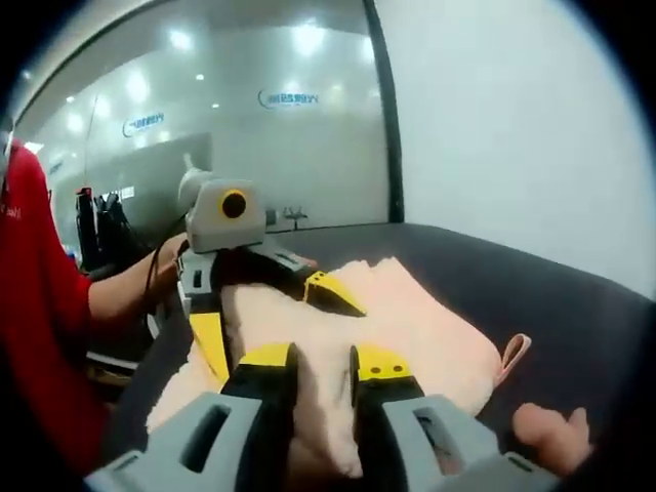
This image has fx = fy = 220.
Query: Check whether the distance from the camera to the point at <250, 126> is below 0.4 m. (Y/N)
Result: N.
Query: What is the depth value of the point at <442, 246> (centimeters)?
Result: 44.1 cm from the camera.
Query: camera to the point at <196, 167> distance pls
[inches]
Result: Estimated at 27.5 in.
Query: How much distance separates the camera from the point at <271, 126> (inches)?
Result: It's roughly 29.0 in from the lens.
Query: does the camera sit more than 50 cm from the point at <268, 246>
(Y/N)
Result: N.
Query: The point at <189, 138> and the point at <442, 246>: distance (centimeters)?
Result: The distance is about 93.6 cm.
